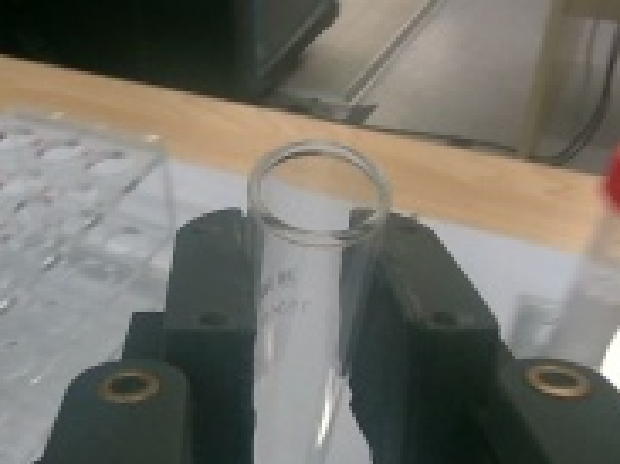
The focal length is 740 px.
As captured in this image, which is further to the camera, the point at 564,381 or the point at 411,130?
the point at 411,130

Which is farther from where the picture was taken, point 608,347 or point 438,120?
point 438,120

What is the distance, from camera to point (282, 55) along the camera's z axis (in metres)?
1.824

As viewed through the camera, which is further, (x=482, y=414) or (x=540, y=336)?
(x=540, y=336)

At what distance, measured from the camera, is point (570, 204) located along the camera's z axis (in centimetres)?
41.5

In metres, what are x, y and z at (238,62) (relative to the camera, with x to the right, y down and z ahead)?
(-0.150, -0.349, 1.543)

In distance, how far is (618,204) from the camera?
0.559ft

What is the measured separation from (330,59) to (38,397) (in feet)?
6.186

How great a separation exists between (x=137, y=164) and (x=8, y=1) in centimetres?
129.6

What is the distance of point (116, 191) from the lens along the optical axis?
0.265 metres

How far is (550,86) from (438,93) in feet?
1.243

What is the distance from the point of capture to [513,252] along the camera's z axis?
0.347 m

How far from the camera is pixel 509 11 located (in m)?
2.342

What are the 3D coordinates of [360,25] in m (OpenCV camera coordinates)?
(0.144, -0.607, 2.240)

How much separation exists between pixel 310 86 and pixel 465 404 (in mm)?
1903

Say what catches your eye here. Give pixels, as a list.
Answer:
- held tube (299, 333)

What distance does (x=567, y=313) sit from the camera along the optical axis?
0.644ft

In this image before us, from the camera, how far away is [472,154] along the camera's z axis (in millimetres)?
452
